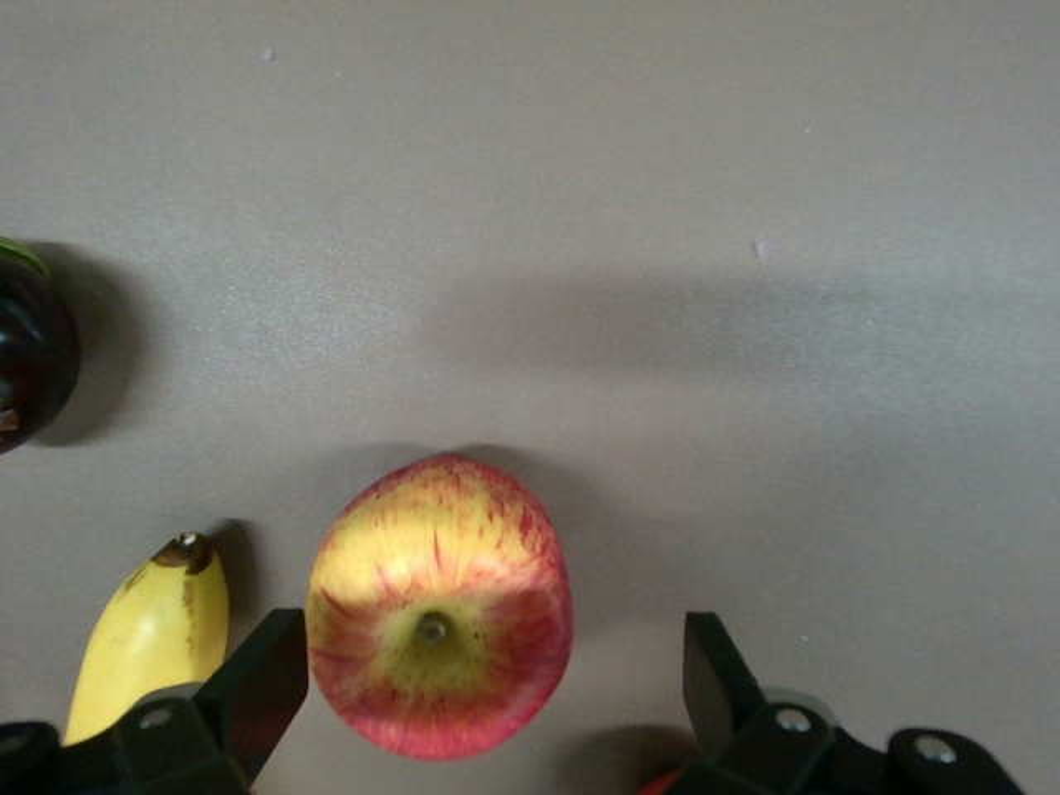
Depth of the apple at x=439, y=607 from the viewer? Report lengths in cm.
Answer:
about 15.2 centimetres
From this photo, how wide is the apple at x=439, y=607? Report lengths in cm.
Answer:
about 6.5 centimetres
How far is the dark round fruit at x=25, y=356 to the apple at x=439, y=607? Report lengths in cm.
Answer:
about 12.7 centimetres
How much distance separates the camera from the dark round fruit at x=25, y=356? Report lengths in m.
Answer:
about 0.166 metres
